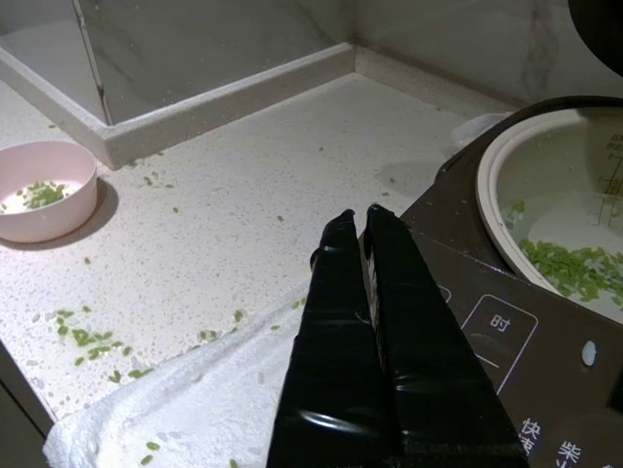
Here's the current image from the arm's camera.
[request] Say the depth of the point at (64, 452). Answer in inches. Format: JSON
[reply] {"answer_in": 12.2}
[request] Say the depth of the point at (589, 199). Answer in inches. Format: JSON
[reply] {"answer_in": 13.8}
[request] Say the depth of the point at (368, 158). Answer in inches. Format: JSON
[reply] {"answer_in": 22.6}
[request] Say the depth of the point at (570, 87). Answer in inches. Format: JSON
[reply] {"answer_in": 22.0}
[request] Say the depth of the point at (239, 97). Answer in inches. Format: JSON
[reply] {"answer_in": 24.6}
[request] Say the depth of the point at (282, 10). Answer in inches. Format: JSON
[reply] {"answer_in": 24.8}
